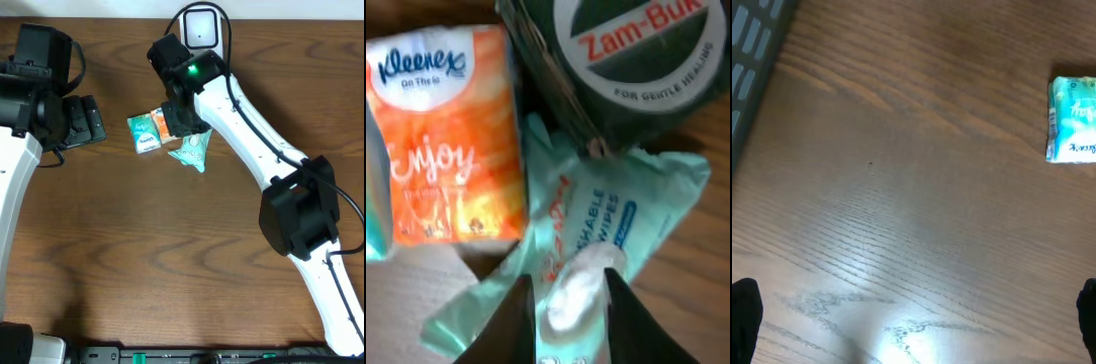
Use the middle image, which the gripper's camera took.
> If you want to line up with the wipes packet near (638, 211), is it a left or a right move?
Right
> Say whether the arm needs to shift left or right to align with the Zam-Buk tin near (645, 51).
Right
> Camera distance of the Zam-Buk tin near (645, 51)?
Approx. 10.0 cm
